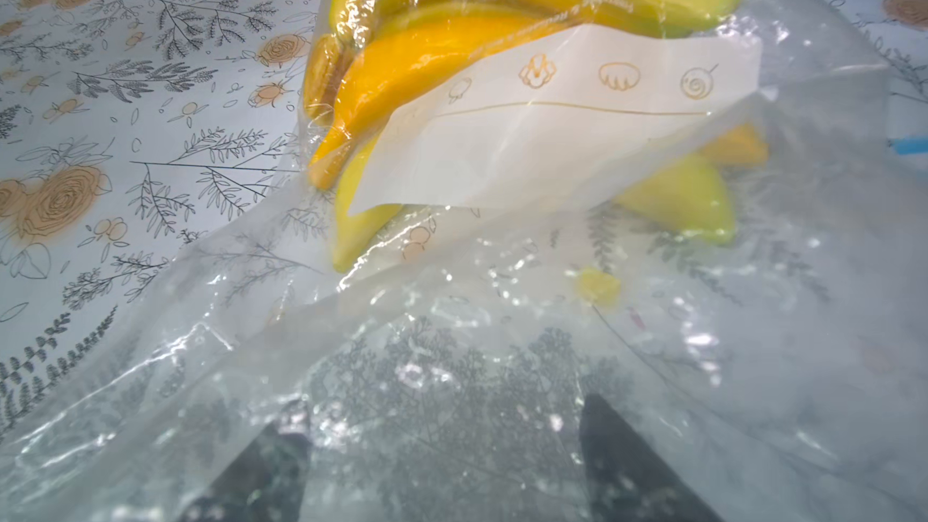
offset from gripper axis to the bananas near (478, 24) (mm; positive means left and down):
[-15, -85]
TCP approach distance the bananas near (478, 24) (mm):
112
